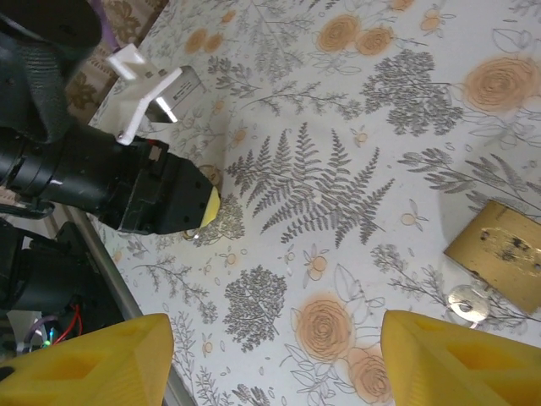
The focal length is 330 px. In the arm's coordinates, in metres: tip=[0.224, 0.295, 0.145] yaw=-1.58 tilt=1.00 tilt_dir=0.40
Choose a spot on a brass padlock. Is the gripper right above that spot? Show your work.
Brass padlock: pixel (500, 253)
Going straight down, the gripper lands at: (393, 342)
Gap right in the picture ~ 0.065 m
Gap up in the picture ~ 0.039 m
Picture right, in the arm's axes = (cos(yaw), sin(yaw)) = (cos(-1.58), sin(-1.58)) = (-0.009, -1.000)
Picture up, in the arm's axes = (-sin(yaw), cos(yaw)) = (1.000, -0.009)
Move = gap right * picture right + gap up * picture up = 0.065 * (-0.009, -1.000) + 0.039 * (1.000, -0.009) = (0.038, -0.065) m
Goal = tip + move = (0.224, 0.295) + (0.038, -0.065) = (0.262, 0.230) m
Distance to move = sqrt(0.038**2 + (-0.065)**2) = 0.075 m
Lined up (within 0.02 m)? 0.075 >= 0.02, so no
